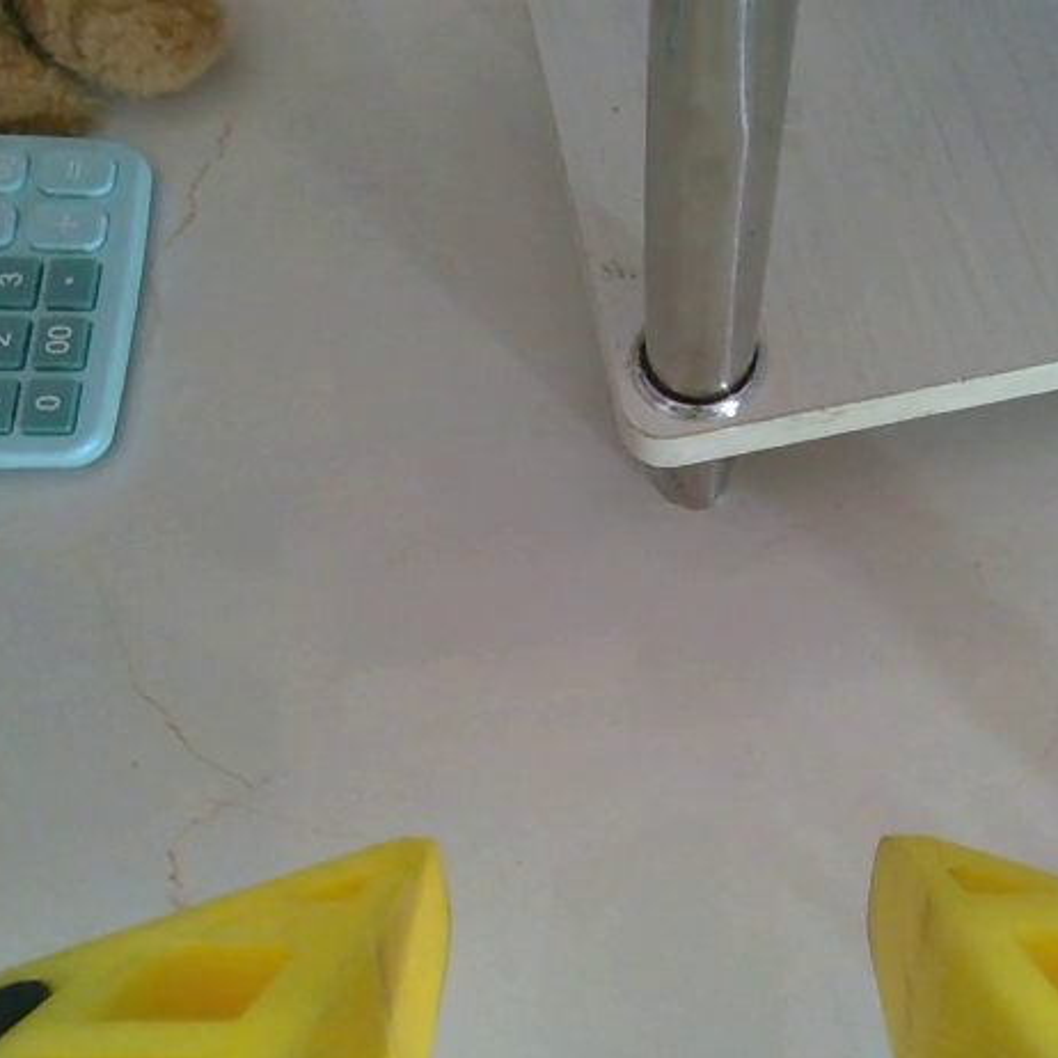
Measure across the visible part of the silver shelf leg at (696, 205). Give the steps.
Actual size ≈ 2.4 cm
Edges: (646, 203), (772, 210)
Size in pixels = √((772 − 646)² + (210 − 203)²) = 126 px
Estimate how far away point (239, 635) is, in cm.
25.5
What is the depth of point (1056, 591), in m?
0.254
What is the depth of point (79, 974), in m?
0.066
